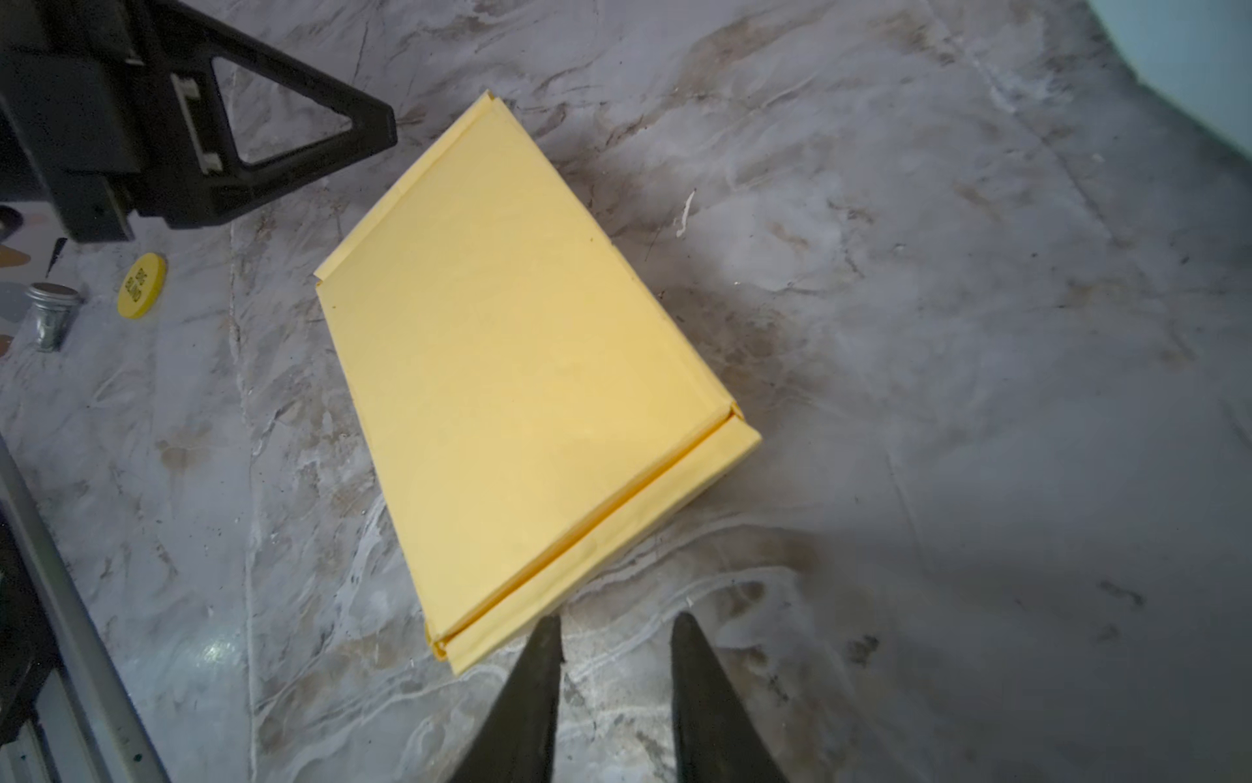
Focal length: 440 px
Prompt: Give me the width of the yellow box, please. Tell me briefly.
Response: The yellow box: about 101 mm.

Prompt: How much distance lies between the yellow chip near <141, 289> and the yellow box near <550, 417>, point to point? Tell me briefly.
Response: roughly 405 mm

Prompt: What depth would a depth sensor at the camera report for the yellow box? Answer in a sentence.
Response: The depth is 124 mm.

